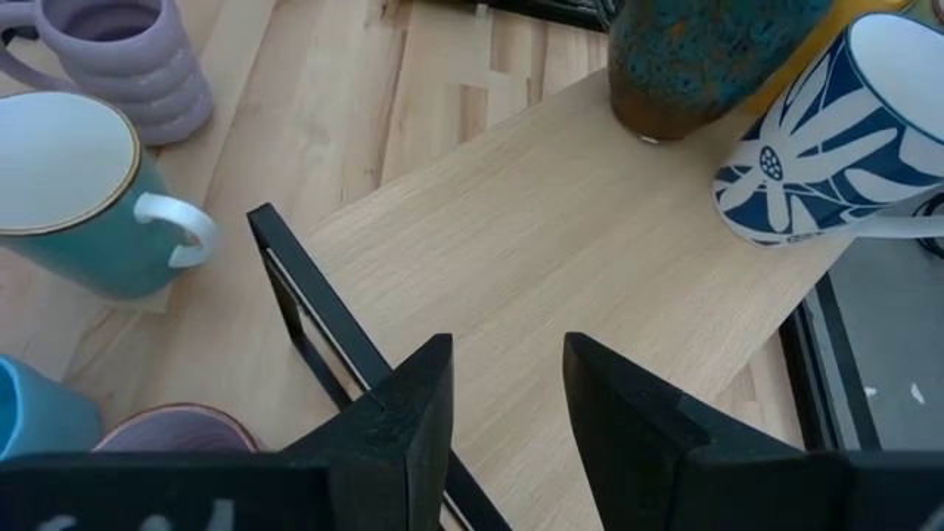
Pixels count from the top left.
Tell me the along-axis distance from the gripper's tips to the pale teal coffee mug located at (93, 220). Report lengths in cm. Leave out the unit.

15.0

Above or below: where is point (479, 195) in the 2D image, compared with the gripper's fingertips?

Above.

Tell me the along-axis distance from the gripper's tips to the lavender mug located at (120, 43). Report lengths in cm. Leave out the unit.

24.9

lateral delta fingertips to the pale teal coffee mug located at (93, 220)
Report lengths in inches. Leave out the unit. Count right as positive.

-8.3

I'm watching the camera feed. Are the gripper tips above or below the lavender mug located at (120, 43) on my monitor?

Below.

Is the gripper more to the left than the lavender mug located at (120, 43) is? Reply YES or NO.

NO.

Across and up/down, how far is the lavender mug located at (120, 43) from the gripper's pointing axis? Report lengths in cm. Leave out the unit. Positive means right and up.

(-24.2, 8.5)

